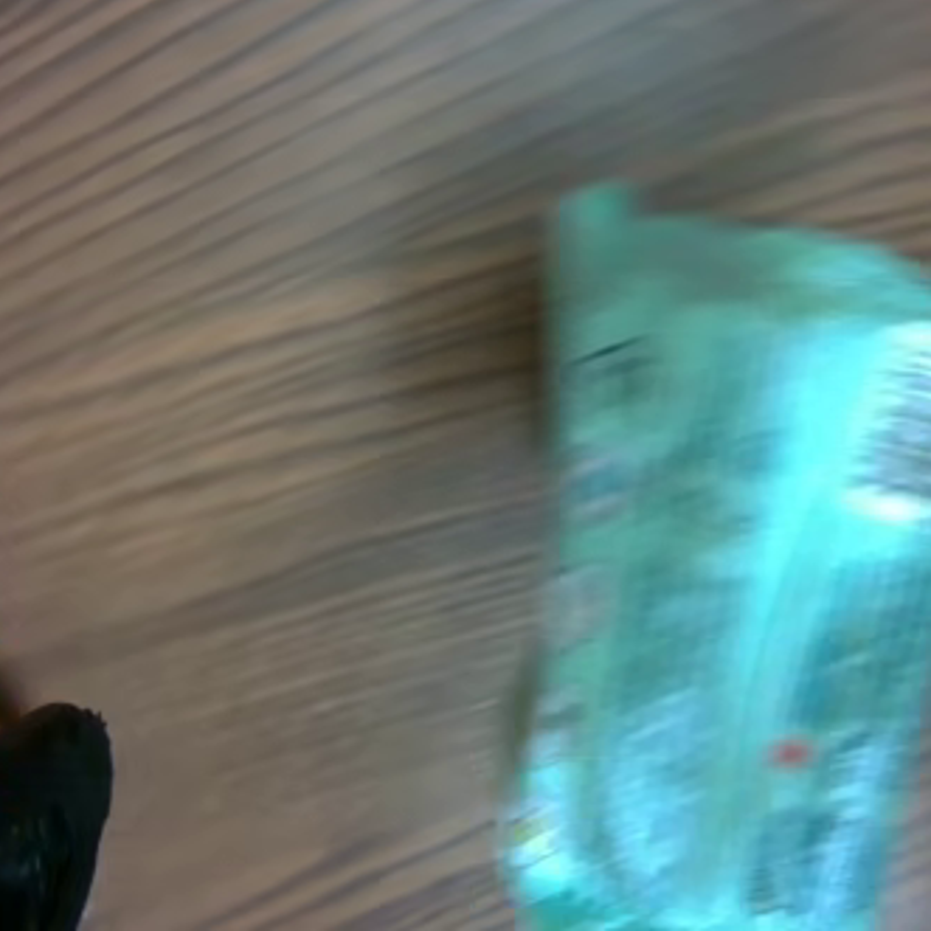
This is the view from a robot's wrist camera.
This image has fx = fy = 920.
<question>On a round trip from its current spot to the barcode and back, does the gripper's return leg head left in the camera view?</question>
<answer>yes</answer>
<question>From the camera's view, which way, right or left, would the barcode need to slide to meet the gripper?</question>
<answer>left</answer>
